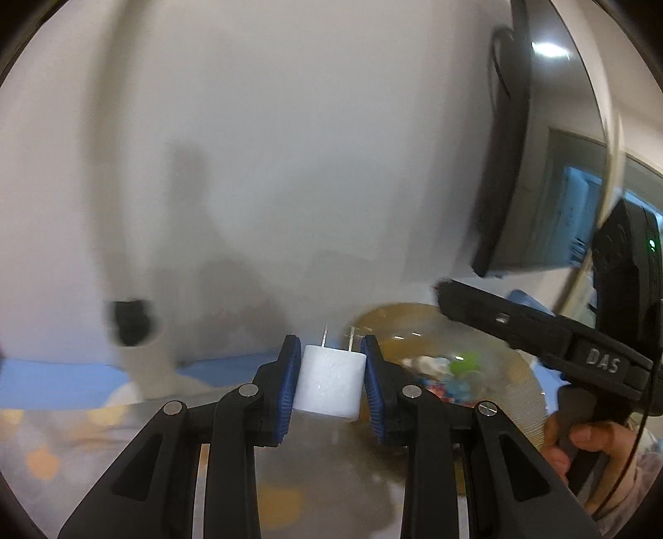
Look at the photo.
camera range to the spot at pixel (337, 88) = 18 centimetres
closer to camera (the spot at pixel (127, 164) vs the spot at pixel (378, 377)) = the spot at pixel (378, 377)
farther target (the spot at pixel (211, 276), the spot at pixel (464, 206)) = the spot at pixel (464, 206)
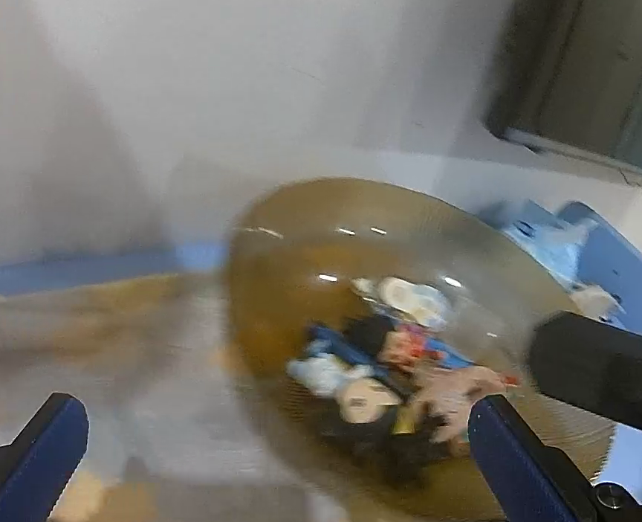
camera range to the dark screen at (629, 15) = 25 centimetres
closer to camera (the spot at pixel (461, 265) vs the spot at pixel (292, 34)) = the spot at pixel (292, 34)
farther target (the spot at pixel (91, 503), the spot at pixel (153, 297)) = the spot at pixel (153, 297)
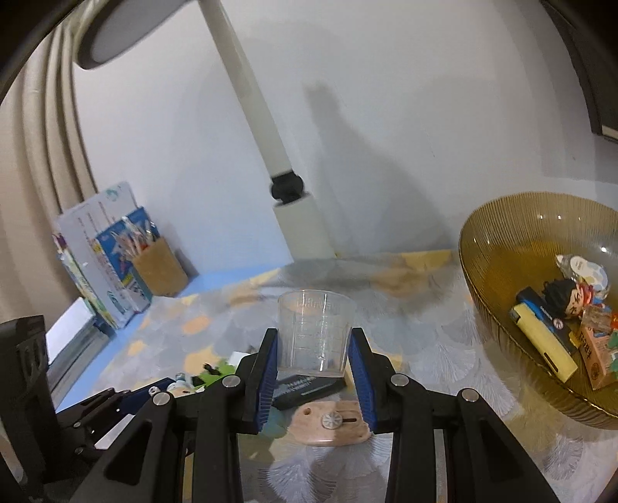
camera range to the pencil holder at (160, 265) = 42 centimetres
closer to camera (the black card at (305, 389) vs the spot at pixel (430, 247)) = the black card at (305, 389)
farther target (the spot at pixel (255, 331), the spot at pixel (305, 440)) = the spot at pixel (255, 331)
